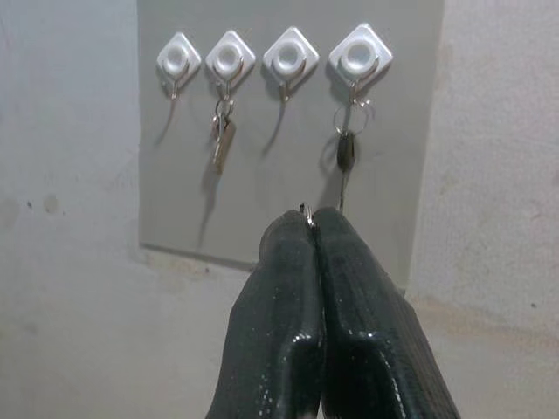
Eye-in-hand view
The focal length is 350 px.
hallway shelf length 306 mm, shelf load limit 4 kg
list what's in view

White hooks, keys, grey panel, wall, black gripper fingers

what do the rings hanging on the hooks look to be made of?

They look like they're made of metal.

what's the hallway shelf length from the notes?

306 mm

Is the silver key at x=222, y=142 more in the foreground than the black-headed key at x=346, y=153?

no

What's the camera's distance to pixel x=165, y=383?

0.431 m

The black-headed key at x=346, y=153 is how far from pixel x=410, y=286?

0.133 m

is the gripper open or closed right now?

The gripper is closed, with its two fingertips together.

